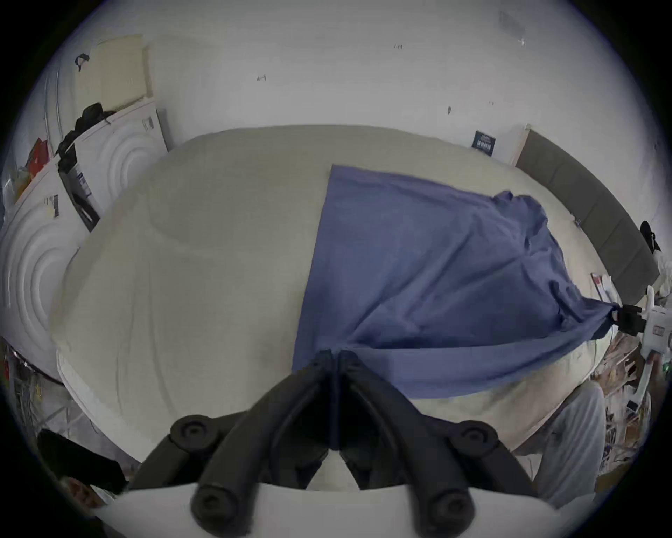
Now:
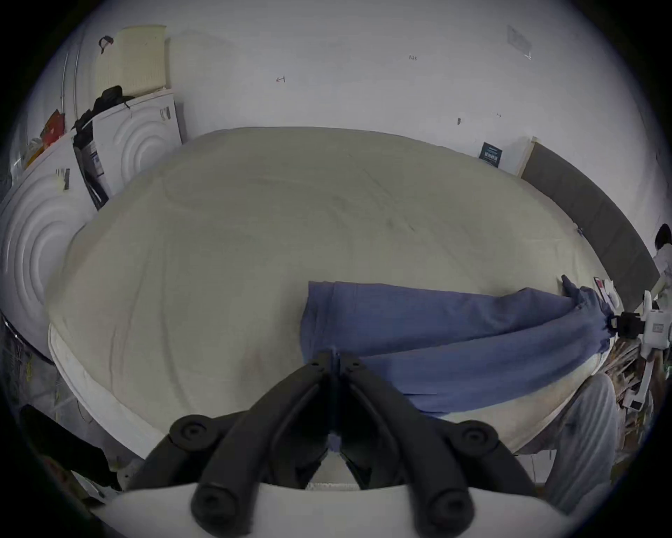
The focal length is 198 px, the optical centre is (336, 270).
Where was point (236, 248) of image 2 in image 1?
[213, 280]
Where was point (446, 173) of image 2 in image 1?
[434, 171]
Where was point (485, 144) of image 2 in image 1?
[478, 133]
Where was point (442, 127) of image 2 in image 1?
[433, 117]
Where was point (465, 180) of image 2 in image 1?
[455, 177]
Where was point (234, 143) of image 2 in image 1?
[217, 151]
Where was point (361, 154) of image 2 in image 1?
[343, 156]
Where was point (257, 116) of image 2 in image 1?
[242, 118]
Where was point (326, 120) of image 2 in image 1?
[312, 116]
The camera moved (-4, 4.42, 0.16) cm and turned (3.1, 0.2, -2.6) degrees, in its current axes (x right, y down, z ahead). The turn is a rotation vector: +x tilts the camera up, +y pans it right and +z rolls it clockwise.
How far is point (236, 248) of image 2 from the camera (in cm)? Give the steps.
Match in image 1: (213, 280)
Lens distortion: too large to triangulate
Depth ≈ 22.4 cm
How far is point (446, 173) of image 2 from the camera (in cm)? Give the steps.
Match in image 1: (434, 171)
Lens distortion: too large to triangulate
Depth ≈ 48.3 cm
